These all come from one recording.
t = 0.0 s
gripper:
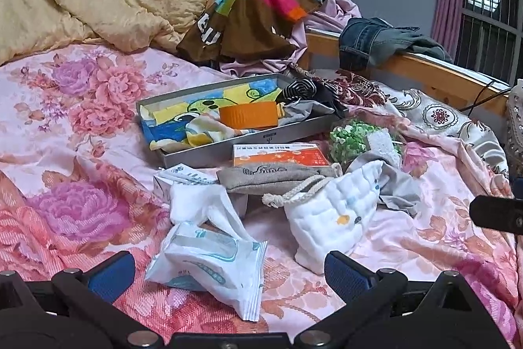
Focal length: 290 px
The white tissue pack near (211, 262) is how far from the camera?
19.7 cm.
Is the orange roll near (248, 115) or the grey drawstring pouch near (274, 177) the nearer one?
The grey drawstring pouch.
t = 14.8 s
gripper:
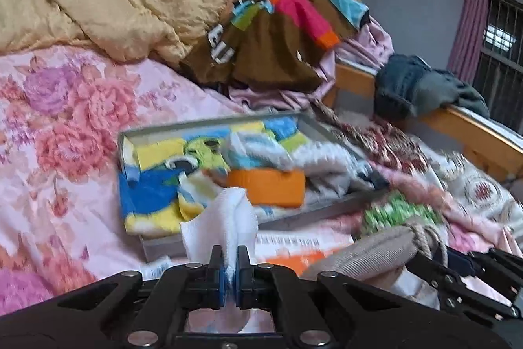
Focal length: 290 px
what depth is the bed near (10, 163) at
35.3 cm.
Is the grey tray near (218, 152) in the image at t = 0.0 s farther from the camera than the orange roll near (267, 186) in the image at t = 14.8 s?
Yes.
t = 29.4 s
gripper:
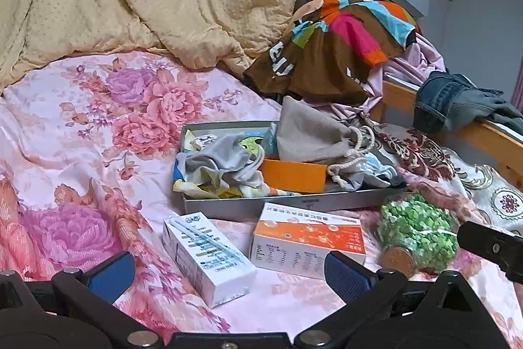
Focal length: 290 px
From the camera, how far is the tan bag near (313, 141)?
41.5 cm.
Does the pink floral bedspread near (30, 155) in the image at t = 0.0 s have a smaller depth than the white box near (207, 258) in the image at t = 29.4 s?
No.
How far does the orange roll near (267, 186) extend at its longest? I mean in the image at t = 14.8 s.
9.5 cm.
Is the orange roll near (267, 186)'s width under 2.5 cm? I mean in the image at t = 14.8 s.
No.
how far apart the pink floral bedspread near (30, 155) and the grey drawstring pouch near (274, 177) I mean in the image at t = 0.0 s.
36.6 cm.
